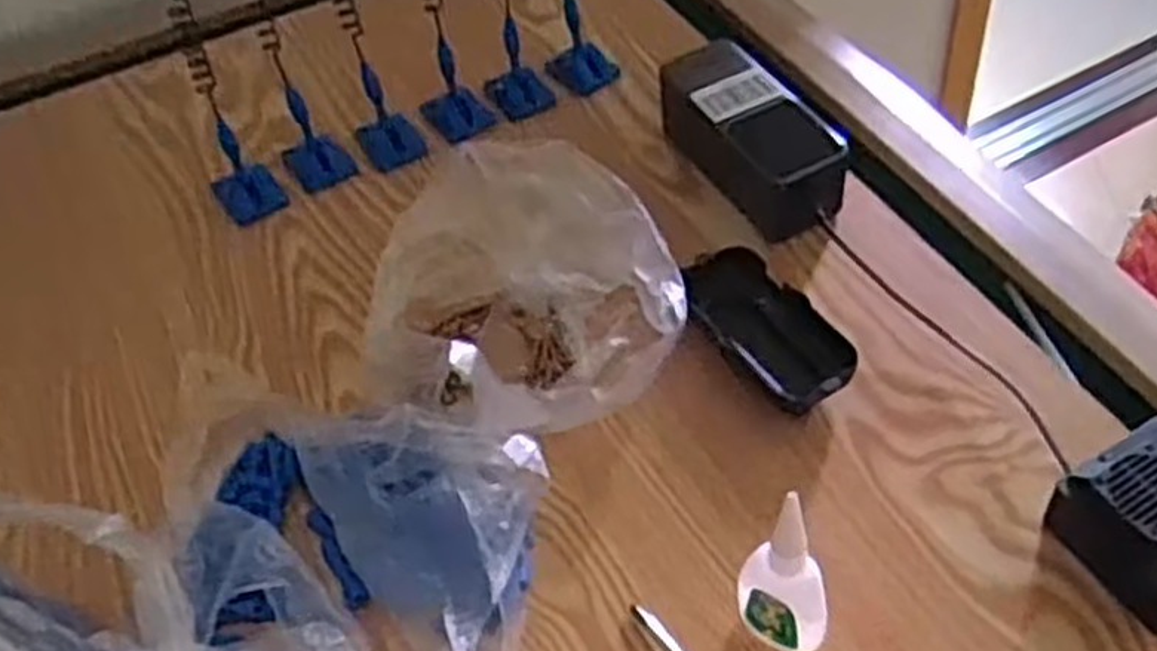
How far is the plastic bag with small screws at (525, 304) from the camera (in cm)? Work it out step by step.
Endpoints: (370, 302), (687, 302)
Physical span ≈ 16.6 cm
Span in the image = 687 - 370 = 317 px
Focal length ≈ 1140 px
Depth = focal length * physical span / span in the image = 1140 * 16.6 / 317 = 59.7 cm
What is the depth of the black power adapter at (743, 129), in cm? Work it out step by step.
Endpoints: (676, 56), (833, 217)
Physical span ≈ 13.7 cm
Span in the image = sqrt((833 - 676)^2 + (217 - 56)^2) = 225 px
Depth = focal length * physical span / span in the image = 1140 * 13.7 / 225 = 69.4 cm
